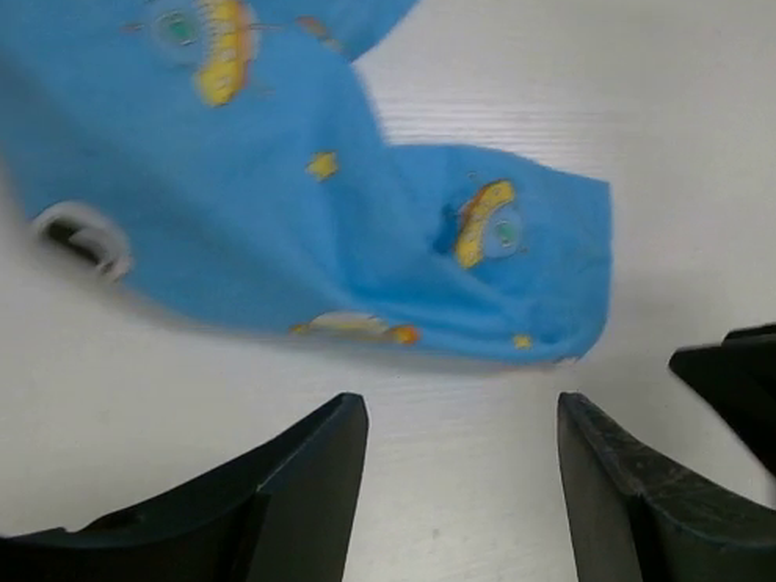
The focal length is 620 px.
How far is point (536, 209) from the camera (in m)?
0.340
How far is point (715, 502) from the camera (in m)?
0.079
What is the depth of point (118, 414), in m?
0.281
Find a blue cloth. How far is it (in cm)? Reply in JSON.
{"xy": [171, 101], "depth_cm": 23.2}
